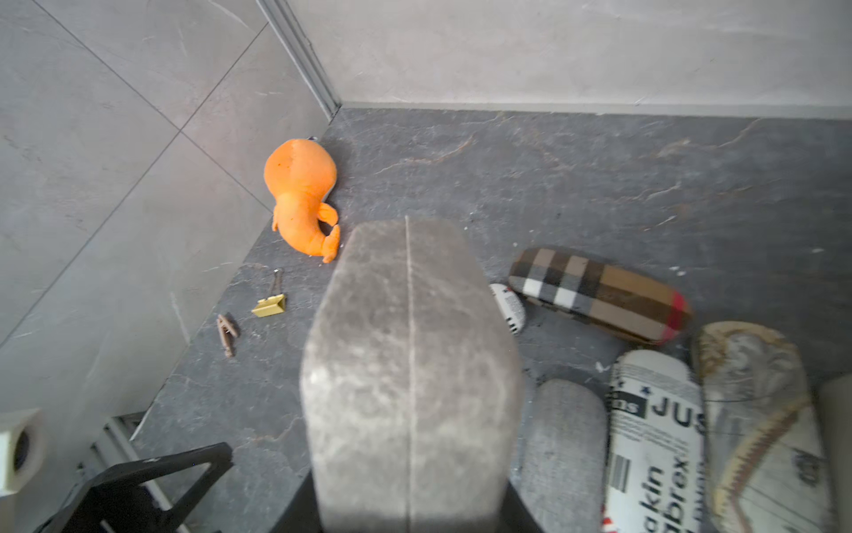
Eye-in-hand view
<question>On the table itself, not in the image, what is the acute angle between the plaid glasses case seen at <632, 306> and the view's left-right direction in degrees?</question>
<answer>27</answer>
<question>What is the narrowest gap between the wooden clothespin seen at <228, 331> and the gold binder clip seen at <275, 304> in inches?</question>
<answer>1.6</answer>
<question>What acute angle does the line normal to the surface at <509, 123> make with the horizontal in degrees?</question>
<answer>90</answer>
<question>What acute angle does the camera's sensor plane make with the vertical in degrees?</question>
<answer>58</answer>
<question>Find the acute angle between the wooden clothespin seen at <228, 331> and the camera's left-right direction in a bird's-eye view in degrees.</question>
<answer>55</answer>
